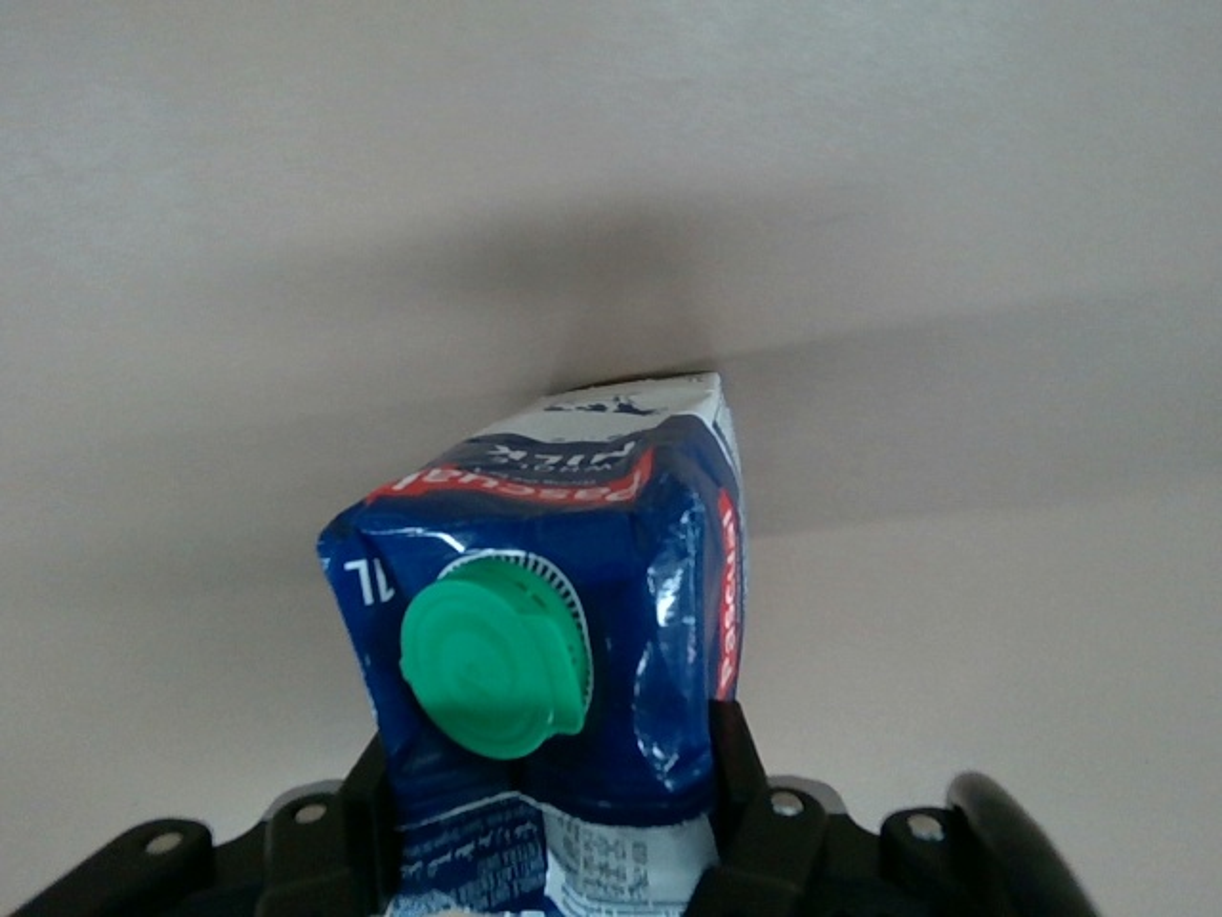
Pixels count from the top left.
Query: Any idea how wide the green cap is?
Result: 3 cm.
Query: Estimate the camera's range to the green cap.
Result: 11 cm.
